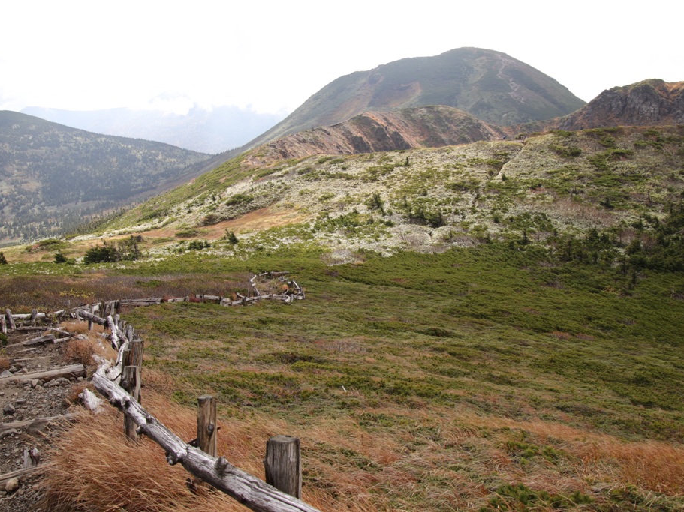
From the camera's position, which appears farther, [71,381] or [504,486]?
[71,381]

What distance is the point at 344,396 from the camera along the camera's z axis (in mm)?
13431

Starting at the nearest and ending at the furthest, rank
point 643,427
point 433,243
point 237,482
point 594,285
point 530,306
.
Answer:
point 237,482, point 643,427, point 530,306, point 594,285, point 433,243

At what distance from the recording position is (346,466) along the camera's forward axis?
7527 mm

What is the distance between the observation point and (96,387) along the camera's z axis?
692cm

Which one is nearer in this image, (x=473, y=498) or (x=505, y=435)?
(x=473, y=498)

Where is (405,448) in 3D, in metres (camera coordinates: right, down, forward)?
(1.48, 4.46, 8.89)

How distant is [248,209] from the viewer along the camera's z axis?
75.1 meters

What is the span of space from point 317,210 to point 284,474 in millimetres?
64716

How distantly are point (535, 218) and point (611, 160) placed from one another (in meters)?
28.8

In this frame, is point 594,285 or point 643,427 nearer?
point 643,427

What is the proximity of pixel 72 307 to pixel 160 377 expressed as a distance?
11.7m

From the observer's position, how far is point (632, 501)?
6238 mm

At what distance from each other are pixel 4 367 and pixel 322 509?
11300 millimetres

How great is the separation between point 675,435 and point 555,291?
85.1ft

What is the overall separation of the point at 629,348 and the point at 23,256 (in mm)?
67478

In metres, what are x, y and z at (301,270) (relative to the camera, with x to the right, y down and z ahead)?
(-4.34, 1.54, 41.68)

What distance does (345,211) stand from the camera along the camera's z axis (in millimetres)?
65317

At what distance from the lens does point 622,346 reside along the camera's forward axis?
25168 mm

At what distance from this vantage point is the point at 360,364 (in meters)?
17.3

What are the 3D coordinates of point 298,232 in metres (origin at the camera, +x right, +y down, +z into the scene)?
(-6.44, -3.56, 57.55)

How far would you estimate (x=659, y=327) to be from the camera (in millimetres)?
29042

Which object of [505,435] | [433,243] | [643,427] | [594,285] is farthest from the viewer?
[433,243]
